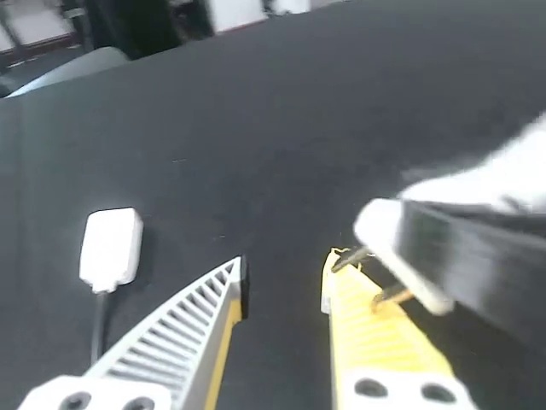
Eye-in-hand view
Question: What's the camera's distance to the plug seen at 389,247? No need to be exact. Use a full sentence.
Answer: The range from the camera to the plug seen at 389,247 is 9 cm.

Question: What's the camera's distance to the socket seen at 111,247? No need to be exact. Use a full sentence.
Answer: The range from the camera to the socket seen at 111,247 is 26 cm.

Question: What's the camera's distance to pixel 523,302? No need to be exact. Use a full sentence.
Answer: The range from the camera to pixel 523,302 is 6 cm.

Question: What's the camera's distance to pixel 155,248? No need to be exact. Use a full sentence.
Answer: The range from the camera to pixel 155,248 is 28 cm.

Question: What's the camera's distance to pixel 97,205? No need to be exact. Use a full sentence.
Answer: The range from the camera to pixel 97,205 is 31 cm.

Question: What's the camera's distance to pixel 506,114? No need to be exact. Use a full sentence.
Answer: The range from the camera to pixel 506,114 is 35 cm.

